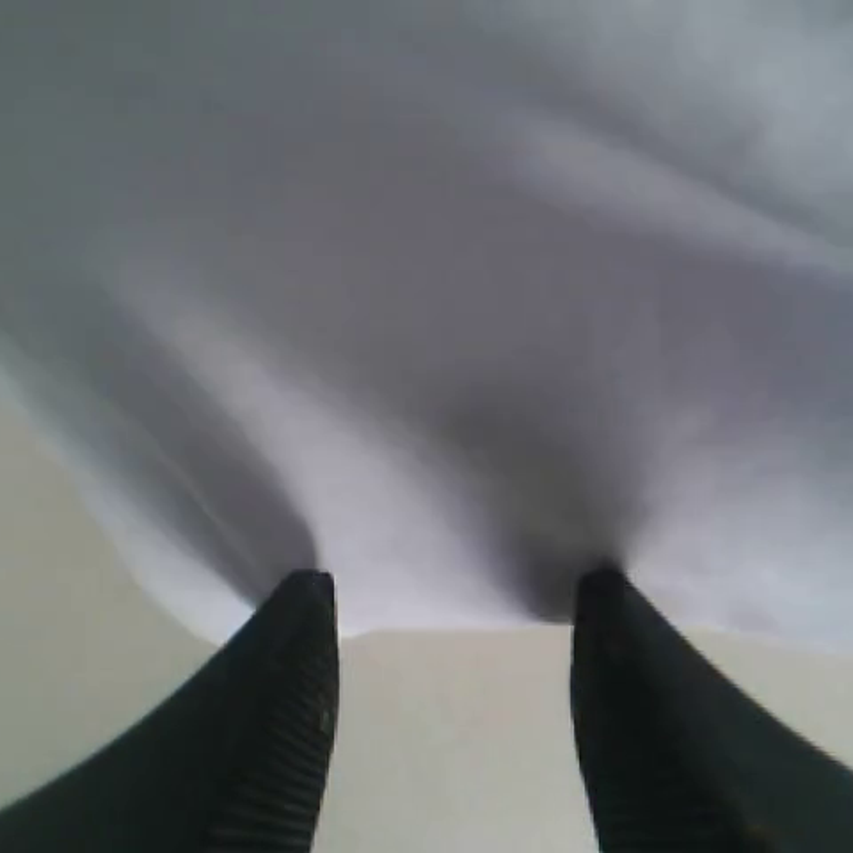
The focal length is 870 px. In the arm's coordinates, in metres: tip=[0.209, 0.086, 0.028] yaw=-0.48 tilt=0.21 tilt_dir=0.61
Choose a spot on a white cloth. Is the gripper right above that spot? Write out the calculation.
White cloth: at (510, 320)
Going straight down, the gripper lands at: (428, 545)
Error right in the picture ≈ 0.012 m
Error up in the picture ≈ 0.039 m
Picture right, in the arm's axes = (cos(yaw), sin(yaw)) = (cos(-0.48), sin(-0.48)) = (0.887, -0.462)
Picture up, in the arm's axes = (-sin(yaw), cos(yaw)) = (0.462, 0.887)
Move = error right × picture right + error up × picture up = 0.012 × (0.887, -0.462) + 0.039 × (0.462, 0.887) = (0.029, 0.029) m
Goal = tip + move = (0.209, 0.086) + (0.029, 0.029) = (0.238, 0.115) m
Length of the move = √(0.029² + 0.029²) = 0.041 m
Lined up (within 0.02 m)? 0.041 ≥ 0.02, so no
